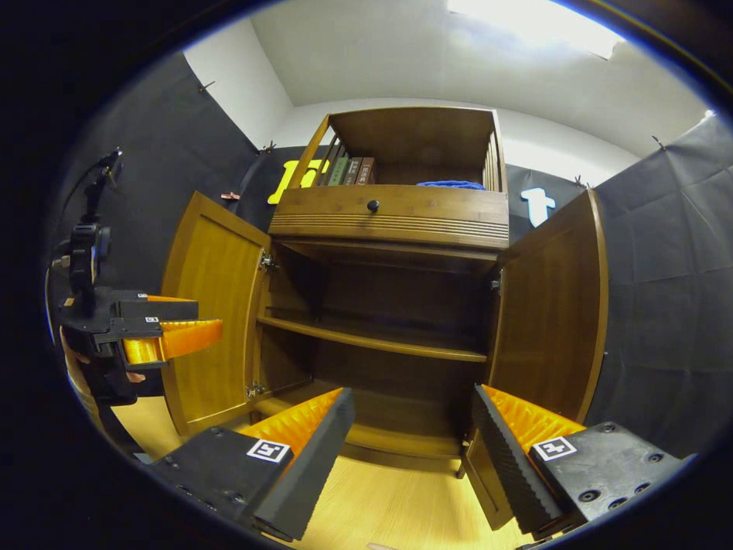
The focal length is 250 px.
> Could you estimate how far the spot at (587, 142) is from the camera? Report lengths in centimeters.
128.1
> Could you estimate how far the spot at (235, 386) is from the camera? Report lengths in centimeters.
49.8
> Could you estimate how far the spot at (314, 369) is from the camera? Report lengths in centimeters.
89.2
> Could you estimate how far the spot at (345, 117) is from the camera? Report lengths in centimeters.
75.9
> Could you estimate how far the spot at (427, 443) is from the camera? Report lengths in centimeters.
47.6
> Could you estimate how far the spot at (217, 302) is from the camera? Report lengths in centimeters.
46.1
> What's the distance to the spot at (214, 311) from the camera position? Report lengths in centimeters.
45.3
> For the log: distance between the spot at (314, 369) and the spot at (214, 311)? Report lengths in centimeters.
56.0
